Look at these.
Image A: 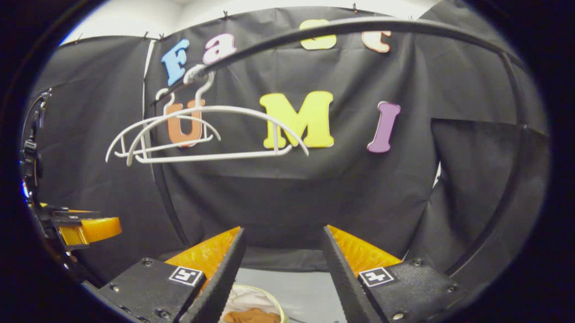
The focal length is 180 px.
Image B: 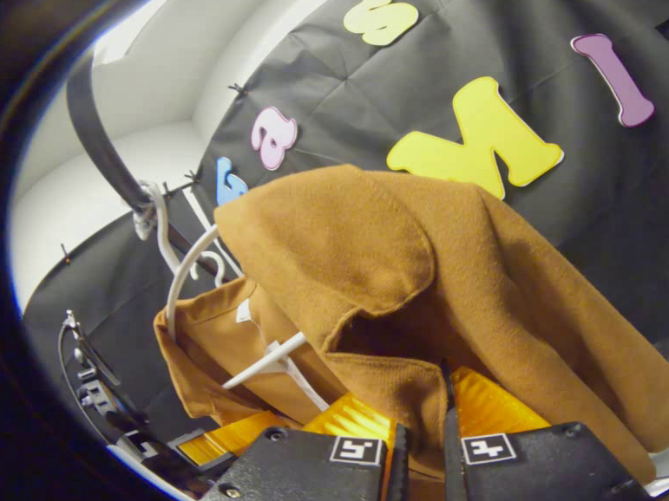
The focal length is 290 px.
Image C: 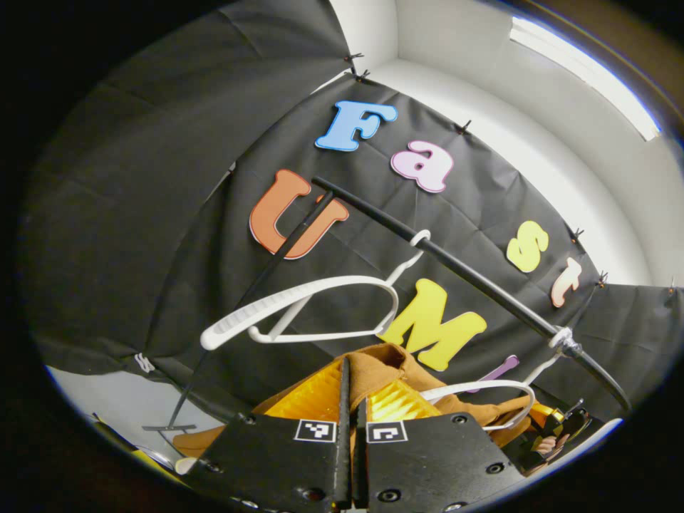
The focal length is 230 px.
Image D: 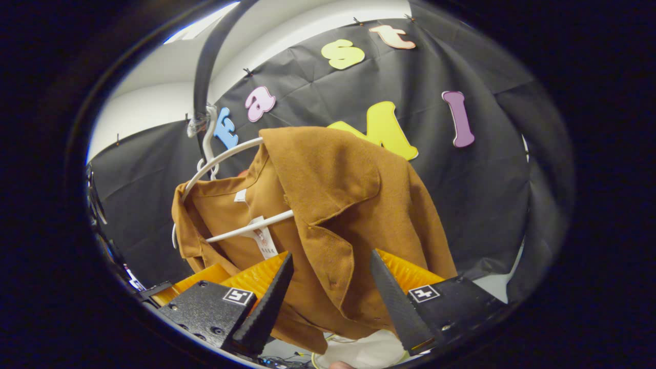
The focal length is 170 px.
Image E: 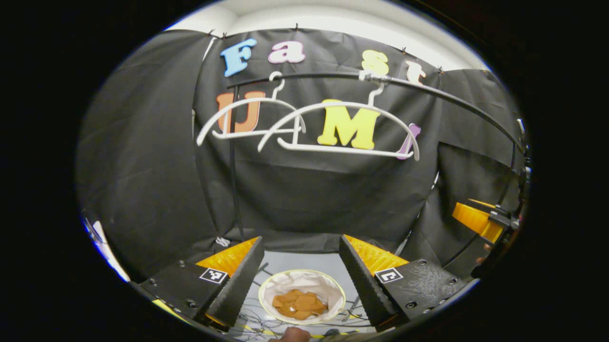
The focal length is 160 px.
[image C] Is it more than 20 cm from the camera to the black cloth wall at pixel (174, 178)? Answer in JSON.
{"answer": true}
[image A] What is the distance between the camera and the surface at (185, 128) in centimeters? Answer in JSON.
{"answer_cm": 82.5}
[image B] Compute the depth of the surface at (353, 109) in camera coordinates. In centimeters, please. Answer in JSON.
{"answer_cm": 69.2}
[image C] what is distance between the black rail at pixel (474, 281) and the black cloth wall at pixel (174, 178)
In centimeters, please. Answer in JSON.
{"answer_cm": 79.0}
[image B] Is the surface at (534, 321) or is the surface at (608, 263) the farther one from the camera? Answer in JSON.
{"answer": "surface at (608, 263)"}
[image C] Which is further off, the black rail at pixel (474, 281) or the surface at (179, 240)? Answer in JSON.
{"answer": "surface at (179, 240)"}
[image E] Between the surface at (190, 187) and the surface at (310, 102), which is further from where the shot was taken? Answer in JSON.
{"answer": "surface at (190, 187)"}
